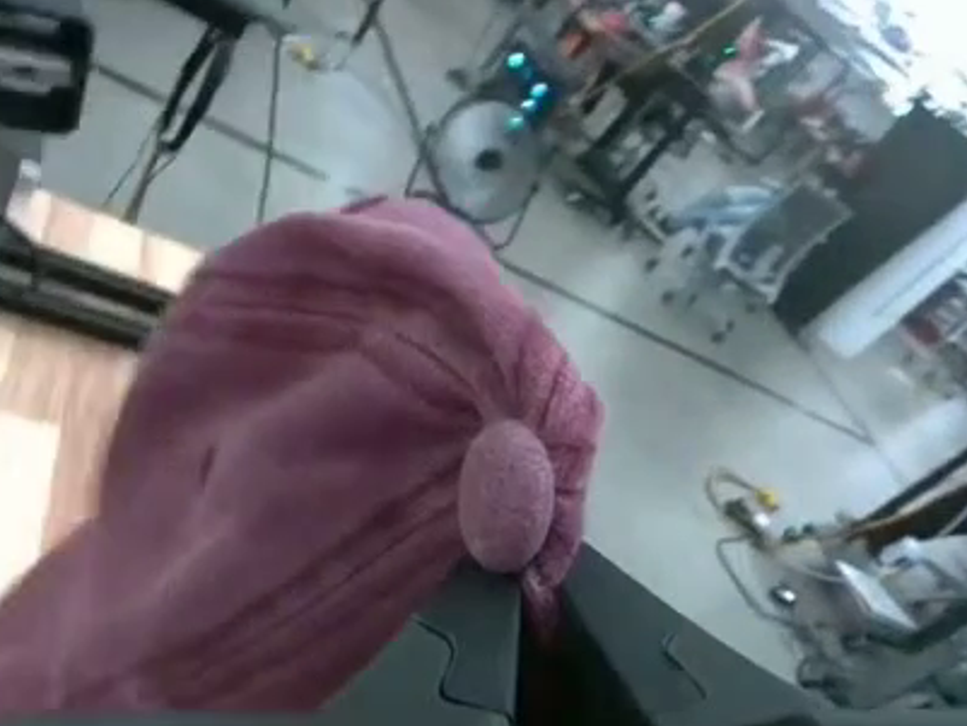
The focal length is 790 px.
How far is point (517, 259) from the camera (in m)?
3.60
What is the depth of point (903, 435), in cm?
448.4
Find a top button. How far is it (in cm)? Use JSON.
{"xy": [505, 488], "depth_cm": 9.3}
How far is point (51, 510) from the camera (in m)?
0.53
